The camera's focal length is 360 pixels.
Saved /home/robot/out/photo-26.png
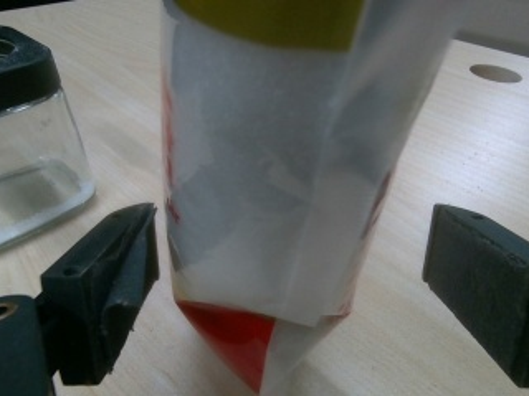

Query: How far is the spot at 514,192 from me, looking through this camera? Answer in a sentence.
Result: The range from the camera to the spot at 514,192 is 233 millimeters.
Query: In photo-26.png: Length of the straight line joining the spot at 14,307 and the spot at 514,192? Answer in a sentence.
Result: The direct distance between the spot at 14,307 and the spot at 514,192 works out to 268 millimeters.
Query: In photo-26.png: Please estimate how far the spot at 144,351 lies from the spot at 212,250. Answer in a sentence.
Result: The spot at 212,250 lies at a distance from the spot at 144,351 of about 87 millimeters.
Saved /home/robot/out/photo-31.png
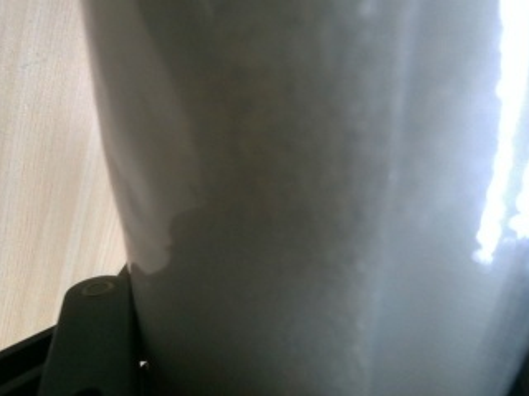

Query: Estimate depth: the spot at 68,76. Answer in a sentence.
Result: The spot at 68,76 sits 201 millimeters from the camera.
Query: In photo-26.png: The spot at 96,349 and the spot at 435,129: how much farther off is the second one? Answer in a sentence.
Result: The additional distance from the camera to the spot at 435,129, beyond the spot at 96,349, is 223 millimeters.
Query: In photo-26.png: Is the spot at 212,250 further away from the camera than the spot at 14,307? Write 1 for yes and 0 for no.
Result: 1
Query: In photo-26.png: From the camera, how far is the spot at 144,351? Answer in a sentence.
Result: Measured from the camera, the spot at 144,351 is 143 millimeters away.
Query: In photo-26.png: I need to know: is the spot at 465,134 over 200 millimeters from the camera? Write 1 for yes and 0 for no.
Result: 1
